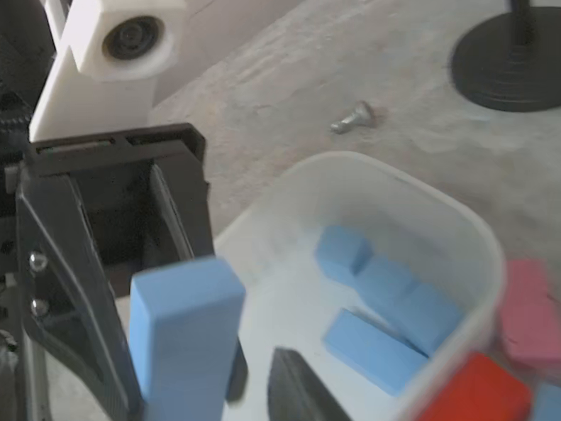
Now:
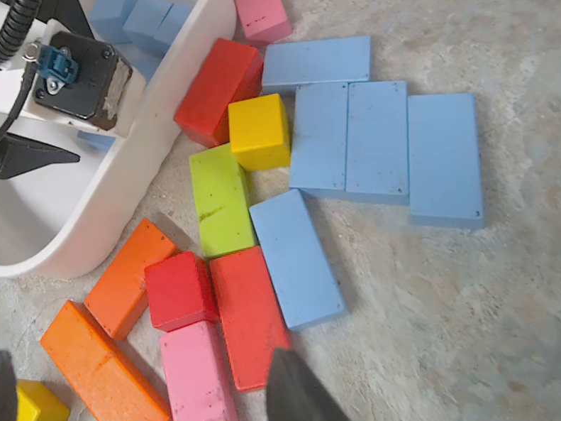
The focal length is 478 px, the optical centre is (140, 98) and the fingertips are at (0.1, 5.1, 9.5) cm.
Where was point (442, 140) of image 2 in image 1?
out of view
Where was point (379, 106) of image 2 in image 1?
out of view
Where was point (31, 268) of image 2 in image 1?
out of view
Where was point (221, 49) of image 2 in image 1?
[478, 367]
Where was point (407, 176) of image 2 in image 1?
out of view
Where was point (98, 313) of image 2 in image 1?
out of view
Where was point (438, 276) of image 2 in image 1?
out of view
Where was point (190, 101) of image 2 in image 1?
[433, 415]
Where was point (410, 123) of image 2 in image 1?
out of view
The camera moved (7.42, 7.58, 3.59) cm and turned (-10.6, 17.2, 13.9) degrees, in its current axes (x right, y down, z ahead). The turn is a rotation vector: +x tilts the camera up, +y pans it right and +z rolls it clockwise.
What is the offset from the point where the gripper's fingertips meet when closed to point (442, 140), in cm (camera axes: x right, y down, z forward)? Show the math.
In image 1: out of view, so can't triangulate
Depth by eye ≈ 23.8 cm
Right of the camera ≈ 15.1 cm
Down from the camera ≈ 1.9 cm
From the fingertips = (right, down, depth) - fingertips = (15.1, 1.9, 23.8) - (0.1, 5.1, 9.5) = (15.0, -3.2, 14.3) cm
Between the fingers? no
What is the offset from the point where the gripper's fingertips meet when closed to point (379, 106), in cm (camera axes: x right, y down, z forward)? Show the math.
In image 1: out of view, so can't triangulate
Depth by eye ≈ 26.0 cm
Right of the camera = (x - centre x) * depth / focal length = (379 - 140) * 26.0 / 478 = 13.0 cm
Down from the camera = (y - centre y) * depth / focal length = (106 - 98) * 26.0 / 478 = 0.4 cm
From the fingertips = (right, down, depth) - fingertips = (13.0, 0.4, 26.0) - (0.1, 5.1, 9.5) = (12.9, -4.7, 16.5) cm
Between the fingers? no
